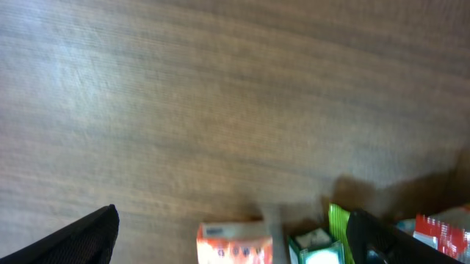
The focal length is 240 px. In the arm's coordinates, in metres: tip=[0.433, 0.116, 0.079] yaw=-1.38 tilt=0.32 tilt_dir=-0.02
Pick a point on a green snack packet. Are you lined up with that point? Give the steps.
Green snack packet: pixel (338, 215)
Where the gripper would land: (225, 164)
Offset right in the image ≈ 0.082 m
Offset up in the image ≈ -0.035 m
Image right, in the arm's axes = (cos(yaw), sin(yaw)) = (cos(-1.38), sin(-1.38)) = (0.190, -0.982)
Image up, in the arm's axes = (-sin(yaw), cos(yaw)) = (0.982, 0.190)
Move = offset right × image right + offset up × image up = 0.082 × (0.190, -0.982) + (-0.035) × (0.982, 0.190) = (-0.019, -0.087) m
New position = tip + move = (0.433, 0.116) + (-0.019, -0.087) = (0.414, 0.029) m
Length of the move = √((-0.019)² + (-0.087)²) = 0.089 m
Lined up (within 0.02 m)? 0.089 ≥ 0.02, so no
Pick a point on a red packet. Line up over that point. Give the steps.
Red packet: pixel (233, 243)
Where the gripper would land: (225, 164)
Offset right in the image ≈ 0.005 m
Offset up in the image ≈ -0.048 m
Image right, in the arm's axes = (cos(yaw), sin(yaw)) = (cos(-1.38), sin(-1.38)) = (0.190, -0.982)
Image up, in the arm's axes = (-sin(yaw), cos(yaw)) = (0.982, 0.190)
Move = offset right × image right + offset up × image up = 0.005 × (0.190, -0.982) + (-0.048) × (0.982, 0.190) = (-0.046, -0.014) m
New position = tip + move = (0.433, 0.116) + (-0.046, -0.014) = (0.387, 0.102) m
Length of the move = √((-0.046)² + (-0.014)²) = 0.048 m
Lined up before the move (within 0.02 m)? 0.048 ≥ 0.02, so no
